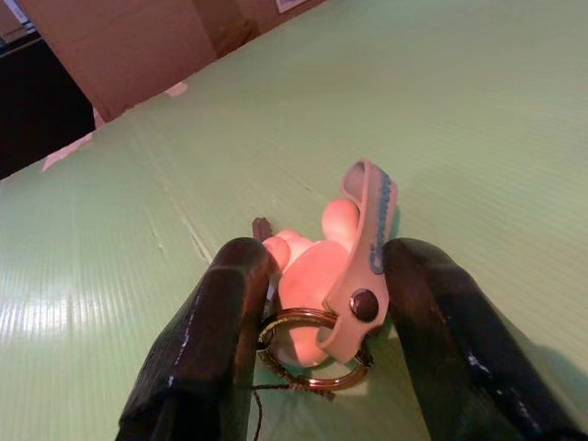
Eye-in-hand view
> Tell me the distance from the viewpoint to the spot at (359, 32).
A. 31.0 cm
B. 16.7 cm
A. 31.0 cm
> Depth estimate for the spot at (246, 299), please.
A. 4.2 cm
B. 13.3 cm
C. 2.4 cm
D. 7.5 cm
D. 7.5 cm
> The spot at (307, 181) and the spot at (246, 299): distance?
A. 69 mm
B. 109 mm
B. 109 mm
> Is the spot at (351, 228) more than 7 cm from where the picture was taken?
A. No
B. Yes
B. Yes
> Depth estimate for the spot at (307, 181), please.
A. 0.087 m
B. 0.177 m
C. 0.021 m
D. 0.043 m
B. 0.177 m
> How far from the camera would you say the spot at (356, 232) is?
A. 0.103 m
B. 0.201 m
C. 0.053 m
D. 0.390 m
A. 0.103 m
